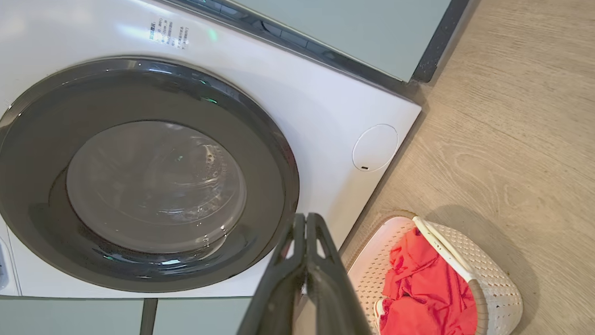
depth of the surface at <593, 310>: 31.0 centimeters
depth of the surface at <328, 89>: 50.6 centimeters
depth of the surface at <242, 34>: 42.9 centimeters
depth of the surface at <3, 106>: 37.9 centimeters
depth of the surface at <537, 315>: 36.1 centimeters
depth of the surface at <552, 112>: 39.9 centimeters
